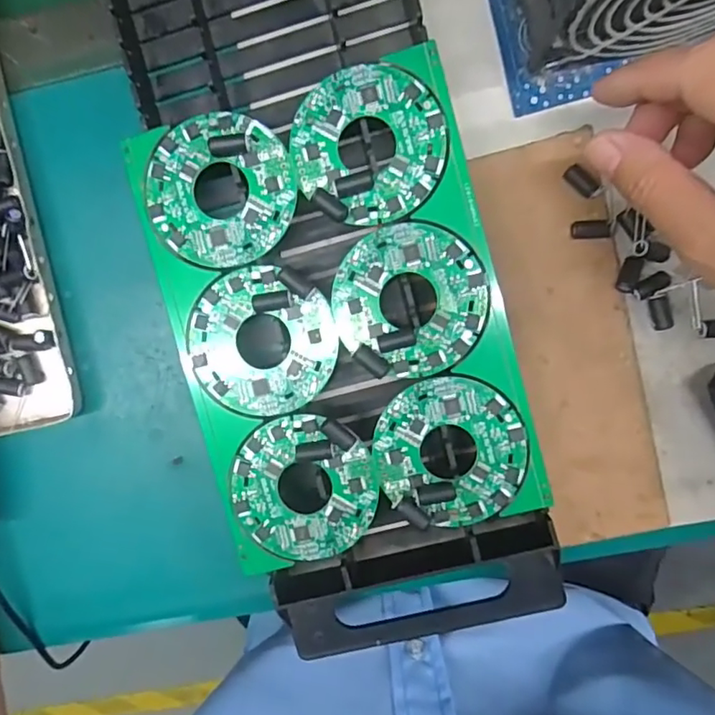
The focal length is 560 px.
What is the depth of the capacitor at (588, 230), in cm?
27.1
